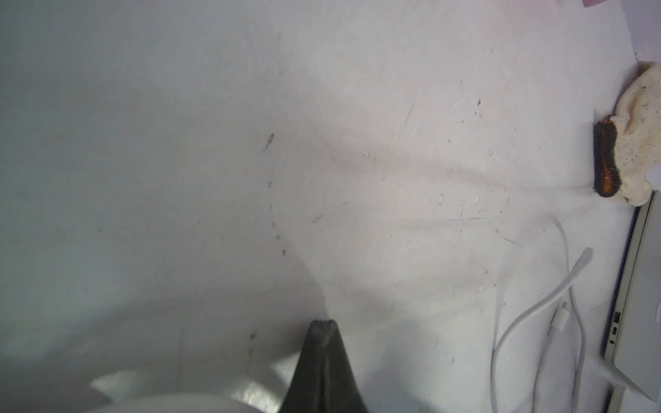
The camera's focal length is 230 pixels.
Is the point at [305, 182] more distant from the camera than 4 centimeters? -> Yes
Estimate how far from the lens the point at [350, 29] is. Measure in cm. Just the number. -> 9.7
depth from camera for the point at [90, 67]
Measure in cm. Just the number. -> 6.2
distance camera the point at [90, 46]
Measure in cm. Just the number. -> 6.2
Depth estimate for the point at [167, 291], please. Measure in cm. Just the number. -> 7.3
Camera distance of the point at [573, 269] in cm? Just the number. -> 21.8
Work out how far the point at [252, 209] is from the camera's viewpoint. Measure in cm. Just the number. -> 8.4
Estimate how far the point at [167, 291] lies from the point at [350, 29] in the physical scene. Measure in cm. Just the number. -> 11.5
